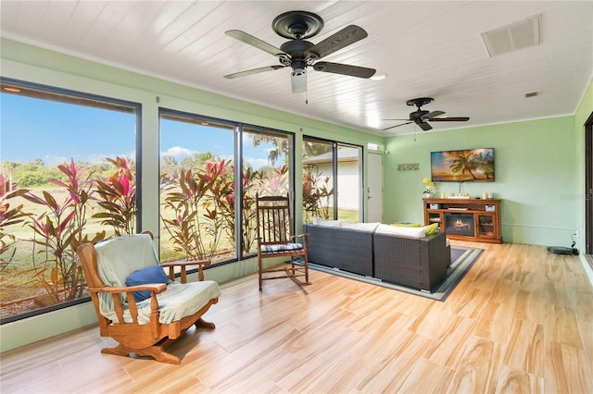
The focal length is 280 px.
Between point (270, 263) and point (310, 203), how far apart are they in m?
1.45

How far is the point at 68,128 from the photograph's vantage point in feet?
8.94

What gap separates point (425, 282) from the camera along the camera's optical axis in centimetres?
339

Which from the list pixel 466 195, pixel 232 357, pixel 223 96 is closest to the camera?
pixel 232 357

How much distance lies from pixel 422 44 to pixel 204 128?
2.73 m

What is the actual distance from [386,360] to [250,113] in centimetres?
362

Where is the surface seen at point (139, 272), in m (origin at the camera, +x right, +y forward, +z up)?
(-1.36, 2.44, -0.65)

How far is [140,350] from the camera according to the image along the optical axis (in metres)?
2.19

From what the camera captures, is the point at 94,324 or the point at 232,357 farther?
the point at 94,324

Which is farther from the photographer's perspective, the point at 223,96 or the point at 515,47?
the point at 223,96

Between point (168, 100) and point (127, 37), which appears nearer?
point (127, 37)

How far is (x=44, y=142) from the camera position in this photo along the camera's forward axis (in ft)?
8.50

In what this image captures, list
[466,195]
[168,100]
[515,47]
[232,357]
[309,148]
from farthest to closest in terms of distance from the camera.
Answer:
[466,195] > [309,148] > [168,100] > [515,47] > [232,357]

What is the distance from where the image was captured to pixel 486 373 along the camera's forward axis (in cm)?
197

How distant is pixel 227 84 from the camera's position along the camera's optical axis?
11.9 feet

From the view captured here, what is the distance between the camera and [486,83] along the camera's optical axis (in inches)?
144

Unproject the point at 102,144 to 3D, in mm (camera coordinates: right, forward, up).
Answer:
(-2006, 2920, 541)

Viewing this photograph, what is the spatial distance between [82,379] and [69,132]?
216cm

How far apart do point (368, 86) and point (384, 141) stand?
4.30 metres

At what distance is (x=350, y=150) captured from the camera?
6.68 metres

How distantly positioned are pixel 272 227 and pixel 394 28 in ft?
9.42

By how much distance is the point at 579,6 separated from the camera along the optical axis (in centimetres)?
204

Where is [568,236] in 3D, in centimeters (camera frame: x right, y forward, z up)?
(524, 544, -76)
